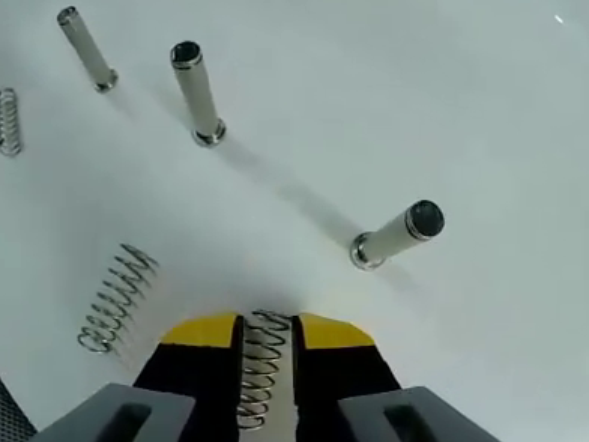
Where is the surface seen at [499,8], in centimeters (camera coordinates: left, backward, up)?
(-20.9, -20.8, 19.1)

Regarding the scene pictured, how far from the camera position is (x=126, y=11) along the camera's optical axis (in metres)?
0.168

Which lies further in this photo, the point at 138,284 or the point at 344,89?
the point at 344,89

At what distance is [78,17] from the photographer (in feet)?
0.339

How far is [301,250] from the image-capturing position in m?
0.136

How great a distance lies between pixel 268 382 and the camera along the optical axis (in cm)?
12.1

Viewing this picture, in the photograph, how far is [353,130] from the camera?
153 mm

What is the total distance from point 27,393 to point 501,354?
242mm

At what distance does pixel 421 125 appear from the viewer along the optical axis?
6.23 inches

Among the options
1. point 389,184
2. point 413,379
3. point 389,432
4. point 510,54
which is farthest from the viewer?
point 510,54

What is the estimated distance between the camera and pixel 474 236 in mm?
144

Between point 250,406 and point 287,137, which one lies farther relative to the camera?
point 287,137

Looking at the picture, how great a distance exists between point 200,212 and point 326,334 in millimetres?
76

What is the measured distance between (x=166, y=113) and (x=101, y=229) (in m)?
0.068

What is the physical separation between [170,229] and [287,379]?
8.3cm

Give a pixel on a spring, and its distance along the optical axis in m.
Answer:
[257, 388], 0.119 m

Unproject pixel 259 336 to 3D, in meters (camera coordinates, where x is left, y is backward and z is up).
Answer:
(0.013, -0.125, -0.048)

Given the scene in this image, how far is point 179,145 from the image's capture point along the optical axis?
144 mm
